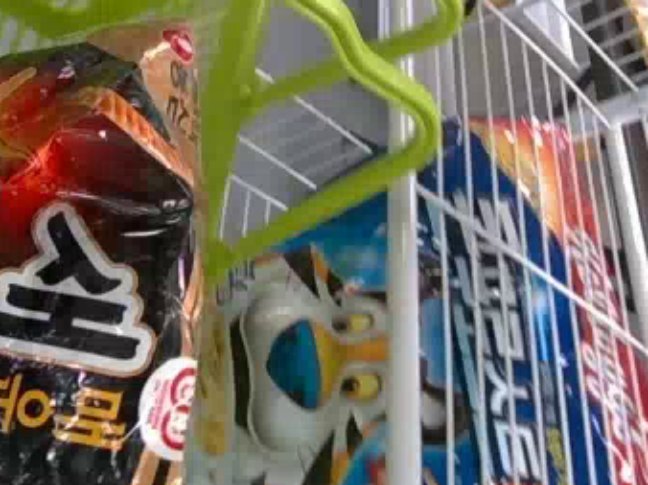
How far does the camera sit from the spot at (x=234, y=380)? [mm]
496mm
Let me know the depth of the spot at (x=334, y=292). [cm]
48.5cm
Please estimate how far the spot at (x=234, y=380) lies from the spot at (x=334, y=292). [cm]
8.7cm
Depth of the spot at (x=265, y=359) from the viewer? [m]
0.486m
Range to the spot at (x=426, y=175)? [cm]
46.9cm
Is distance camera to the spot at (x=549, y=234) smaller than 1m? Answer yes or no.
Yes
